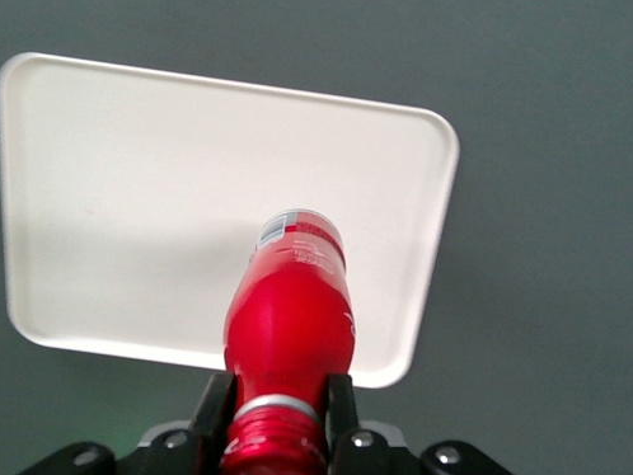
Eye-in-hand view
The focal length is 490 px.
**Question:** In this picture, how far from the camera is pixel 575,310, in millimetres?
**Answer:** Its depth is about 469mm.

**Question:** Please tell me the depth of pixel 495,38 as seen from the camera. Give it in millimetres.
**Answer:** That's 395mm.

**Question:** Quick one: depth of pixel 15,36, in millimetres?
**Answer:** Depth: 385mm.

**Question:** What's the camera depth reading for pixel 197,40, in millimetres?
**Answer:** Looks like 389mm.

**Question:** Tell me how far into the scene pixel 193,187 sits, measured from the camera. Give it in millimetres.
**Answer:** 424mm from the camera.

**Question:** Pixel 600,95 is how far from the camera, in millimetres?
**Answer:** I'd estimate 411mm.

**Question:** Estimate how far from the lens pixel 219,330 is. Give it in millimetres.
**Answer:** That's 466mm.

